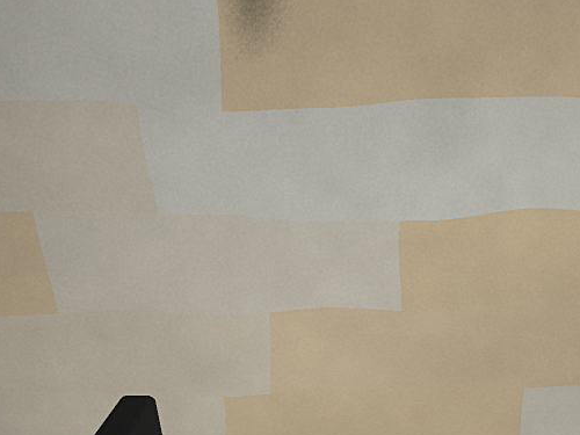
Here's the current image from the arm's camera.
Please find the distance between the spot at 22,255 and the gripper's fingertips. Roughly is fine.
13 cm from the fingertips.

